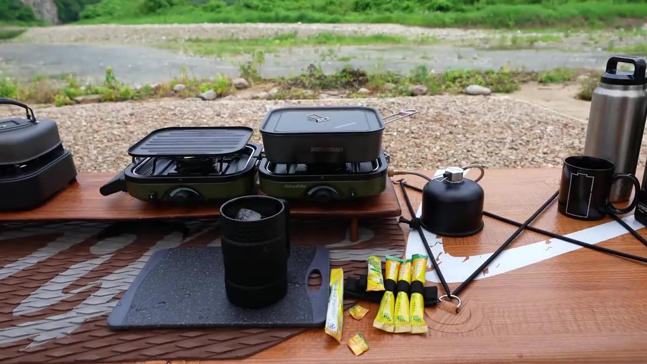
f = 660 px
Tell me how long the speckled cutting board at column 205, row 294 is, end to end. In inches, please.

~10.6 inches

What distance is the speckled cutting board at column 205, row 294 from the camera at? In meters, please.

~0.856 meters

